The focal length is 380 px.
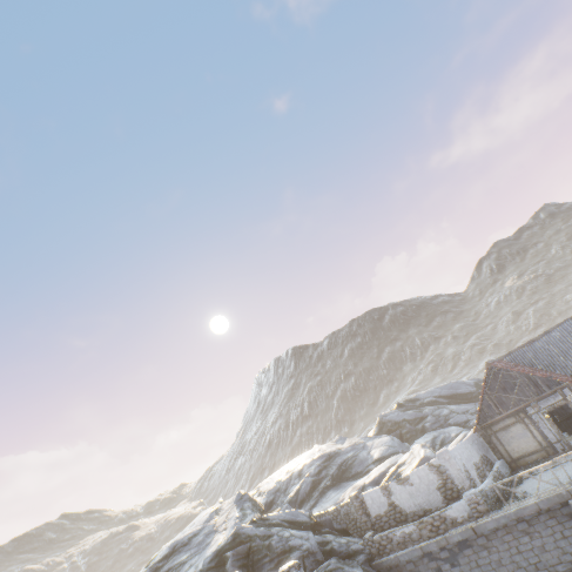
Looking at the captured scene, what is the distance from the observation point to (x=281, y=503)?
31.2 metres

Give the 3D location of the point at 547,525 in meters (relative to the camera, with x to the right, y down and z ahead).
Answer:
(11.41, 10.55, 16.59)

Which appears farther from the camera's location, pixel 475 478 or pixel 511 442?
pixel 511 442

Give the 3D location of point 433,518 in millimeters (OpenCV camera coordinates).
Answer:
(7515, 11963, 19203)

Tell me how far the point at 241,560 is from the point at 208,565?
8.27ft

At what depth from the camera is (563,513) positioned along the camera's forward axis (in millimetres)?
16401

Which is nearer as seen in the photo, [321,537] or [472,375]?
[321,537]

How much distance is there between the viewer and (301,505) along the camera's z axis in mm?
29882

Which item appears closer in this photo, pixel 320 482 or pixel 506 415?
pixel 506 415

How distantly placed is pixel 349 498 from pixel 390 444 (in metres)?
13.4

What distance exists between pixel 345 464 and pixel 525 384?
57.4ft

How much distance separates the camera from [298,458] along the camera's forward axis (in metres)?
38.2

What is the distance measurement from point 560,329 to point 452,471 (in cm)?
1501

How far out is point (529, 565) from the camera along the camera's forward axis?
16574mm

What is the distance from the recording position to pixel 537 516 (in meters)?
16.9

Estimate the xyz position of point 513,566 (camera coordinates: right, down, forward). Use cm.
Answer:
(1014, 1262, 1686)

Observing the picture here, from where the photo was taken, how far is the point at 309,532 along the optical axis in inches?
848

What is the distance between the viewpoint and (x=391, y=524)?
69.2 feet

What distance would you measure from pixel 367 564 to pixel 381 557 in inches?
34.3

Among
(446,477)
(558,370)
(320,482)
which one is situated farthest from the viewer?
(320,482)

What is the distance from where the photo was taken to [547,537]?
1648 cm

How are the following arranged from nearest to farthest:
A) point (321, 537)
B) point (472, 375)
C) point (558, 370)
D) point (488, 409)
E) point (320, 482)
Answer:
point (321, 537) < point (488, 409) < point (558, 370) < point (320, 482) < point (472, 375)

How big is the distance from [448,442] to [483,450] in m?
10.8
